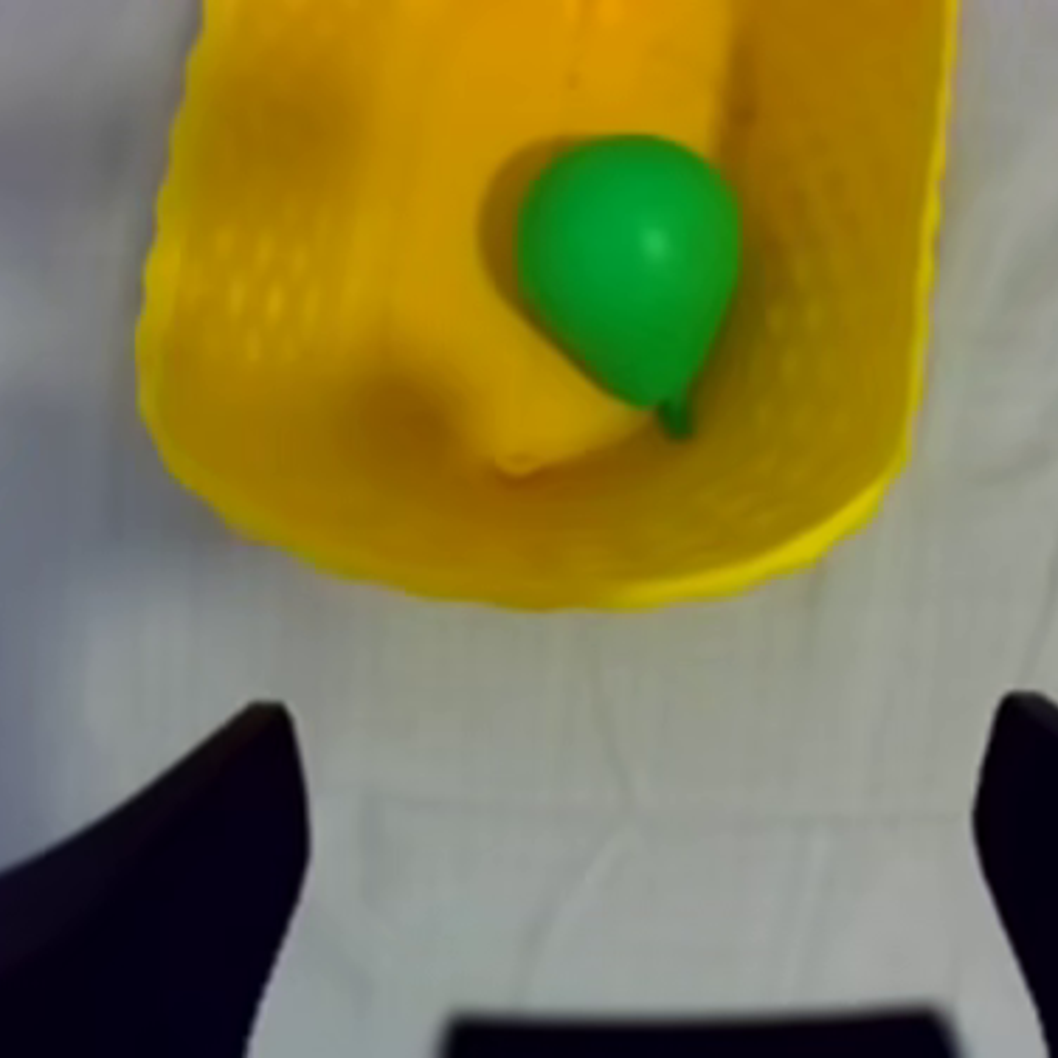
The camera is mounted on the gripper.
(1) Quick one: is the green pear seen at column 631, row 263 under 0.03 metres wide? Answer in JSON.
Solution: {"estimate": false}
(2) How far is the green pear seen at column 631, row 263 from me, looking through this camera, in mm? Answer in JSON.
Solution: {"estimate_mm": 297}
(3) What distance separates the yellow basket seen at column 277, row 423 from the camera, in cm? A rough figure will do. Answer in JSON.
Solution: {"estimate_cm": 29}
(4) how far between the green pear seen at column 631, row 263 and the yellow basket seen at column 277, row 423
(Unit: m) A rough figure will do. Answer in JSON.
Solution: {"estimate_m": 0.11}
